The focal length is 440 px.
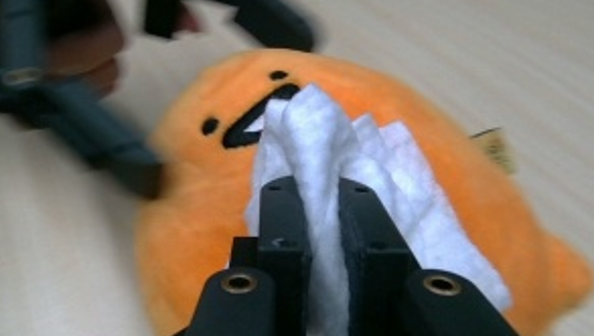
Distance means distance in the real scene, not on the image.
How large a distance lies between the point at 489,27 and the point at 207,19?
0.739 ft

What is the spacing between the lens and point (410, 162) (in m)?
0.11

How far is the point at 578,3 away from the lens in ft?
1.29

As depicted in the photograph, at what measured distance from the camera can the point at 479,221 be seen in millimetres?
110

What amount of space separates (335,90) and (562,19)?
0.33 meters

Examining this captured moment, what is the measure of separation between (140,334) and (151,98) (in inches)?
6.39

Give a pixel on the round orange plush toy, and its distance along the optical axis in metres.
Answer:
(195, 201), 0.131 metres

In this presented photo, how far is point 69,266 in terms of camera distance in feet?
0.65

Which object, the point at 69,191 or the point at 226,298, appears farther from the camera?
the point at 69,191

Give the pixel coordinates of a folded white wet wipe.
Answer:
[347,171]

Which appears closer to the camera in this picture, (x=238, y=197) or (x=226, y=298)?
(x=226, y=298)

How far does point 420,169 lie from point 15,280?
0.612 ft

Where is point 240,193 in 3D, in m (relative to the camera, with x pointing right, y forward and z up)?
(-0.016, 0.121, -0.007)

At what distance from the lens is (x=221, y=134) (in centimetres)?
14.2

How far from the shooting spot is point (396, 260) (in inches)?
2.77

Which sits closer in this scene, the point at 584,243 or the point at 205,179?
the point at 205,179

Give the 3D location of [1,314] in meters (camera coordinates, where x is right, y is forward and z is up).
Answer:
(-0.128, 0.180, -0.064)

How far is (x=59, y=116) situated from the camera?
0.12 m

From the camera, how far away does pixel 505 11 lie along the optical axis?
381mm
